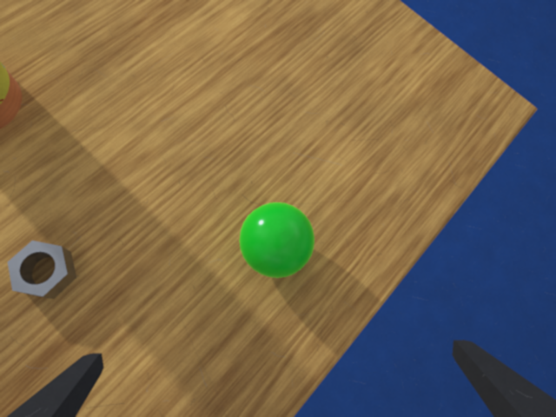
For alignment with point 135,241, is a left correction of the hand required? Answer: yes
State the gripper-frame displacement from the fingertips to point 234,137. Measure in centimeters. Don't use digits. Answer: left by two centimetres / up by four centimetres / forward by seventeen centimetres
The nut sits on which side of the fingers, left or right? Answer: left
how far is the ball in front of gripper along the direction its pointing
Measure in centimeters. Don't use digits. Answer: ten centimetres
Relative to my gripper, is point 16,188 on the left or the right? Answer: left
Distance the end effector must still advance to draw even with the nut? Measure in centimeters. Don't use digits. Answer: eleven centimetres
